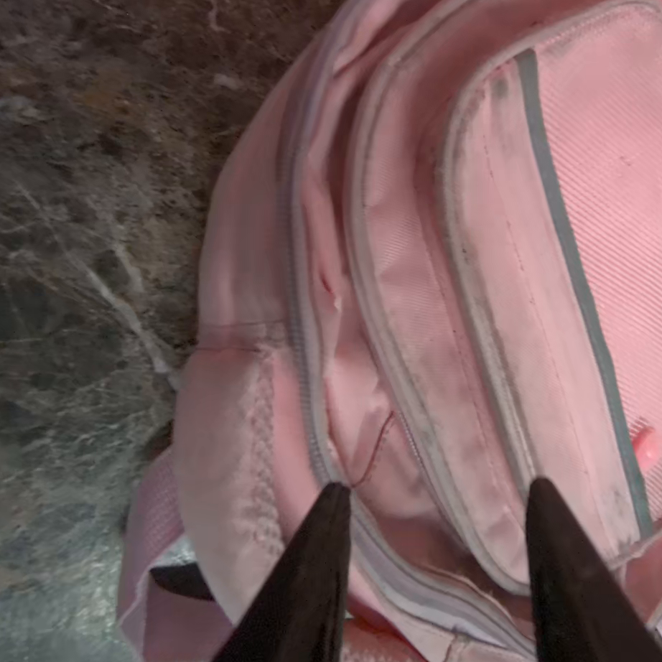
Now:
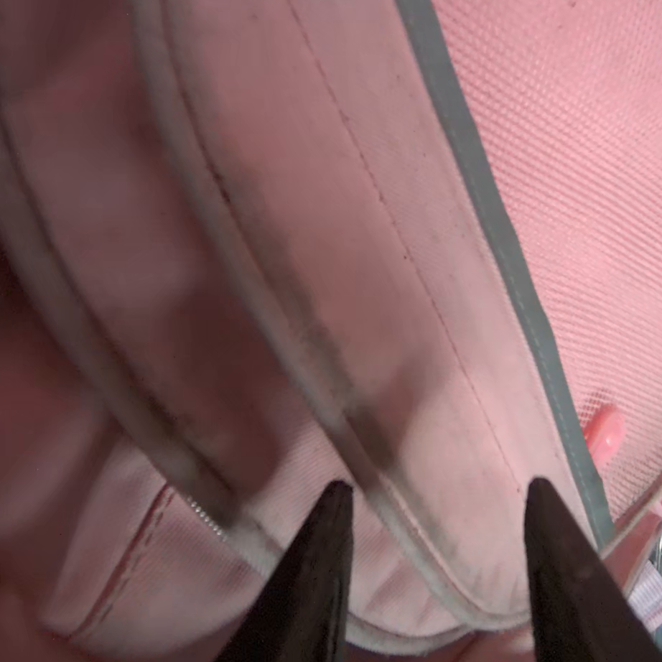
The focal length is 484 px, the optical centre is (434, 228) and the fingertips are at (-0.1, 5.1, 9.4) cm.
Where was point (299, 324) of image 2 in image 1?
[488, 327]
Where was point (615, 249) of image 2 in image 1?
[655, 315]
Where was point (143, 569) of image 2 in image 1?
[380, 463]
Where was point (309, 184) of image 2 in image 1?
[495, 260]
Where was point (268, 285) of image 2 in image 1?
[477, 304]
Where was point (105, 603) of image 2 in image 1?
[368, 474]
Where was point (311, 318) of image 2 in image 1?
[493, 325]
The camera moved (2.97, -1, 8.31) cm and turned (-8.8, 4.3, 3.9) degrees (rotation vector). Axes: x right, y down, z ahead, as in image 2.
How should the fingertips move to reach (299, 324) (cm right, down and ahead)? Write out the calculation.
In image 1: (488, 327)
Lens distortion: small
Corrected for the turn = (488, 327) rotated by (8.8, -4.3, -3.9) degrees = (455, 248)
Shift in x = 455 − 299 = 156 px
Pixels from centre = 455 − 434 = 21 px
Depth = (focal length × move right − pixels from centre × move ahead) / shift = (484 × 2.97 − 21 × 8.31) / 156 = (1437.48 − 174.51) / 156 = 1262.97 / 156 = 8.1 cm
Right of the camera = (x − centre x) × depth / focal length = (299 − 434) × 8.1 / 484 = -2.3 cm
Down from the camera = (y − centre y) × depth / focal length = (324 − 228) × 8.1 / 484 = 1.6 cm
From the fingertips = (right, down, depth) − fingertips = (-2.3, 1.6, 8.1) − (-0.1, 5.1, 9.4) = (-2.2, -3.5, -1.3) cm
Would the fingertips close on that exact spot? no
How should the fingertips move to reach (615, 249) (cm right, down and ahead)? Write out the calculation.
In image 1: (655, 315)
Lens distortion: small, but non-square pixels can throw off triangulation
Estimated depth ≈ 13.9 cm
Right of the camera = (x − centre x) × depth / focal length = (615 − 434) × 13.9 / 484 = 5.2 cm
Down from the camera = (y − centre y) × depth / focal length = (249 − 228) × 13.9 / 484 = 0.6 cm
From the fingertips = (right, down, depth) − fingertips = (5.2, 0.6, 13.9) − (-0.1, 5.1, 9.4) = (5.3, -4.5, 4.5) cm
Would the fingertips close on that exact spot? no
